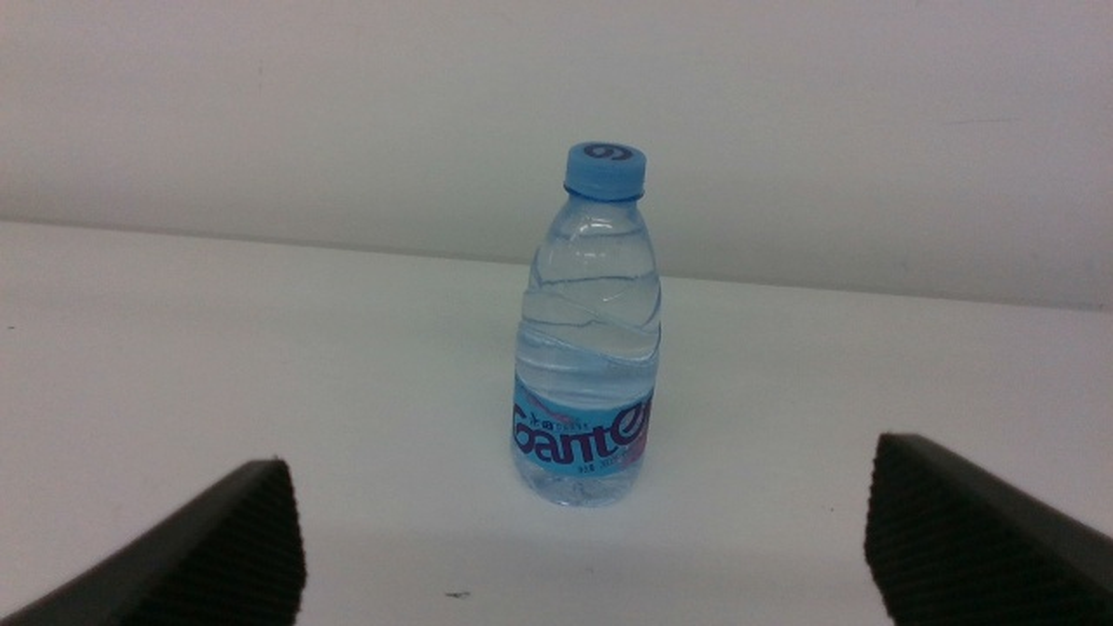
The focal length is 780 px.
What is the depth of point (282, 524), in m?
0.12
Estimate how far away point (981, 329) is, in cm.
58.3
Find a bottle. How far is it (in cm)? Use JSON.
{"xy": [588, 329], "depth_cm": 33.0}
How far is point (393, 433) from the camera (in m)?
0.42
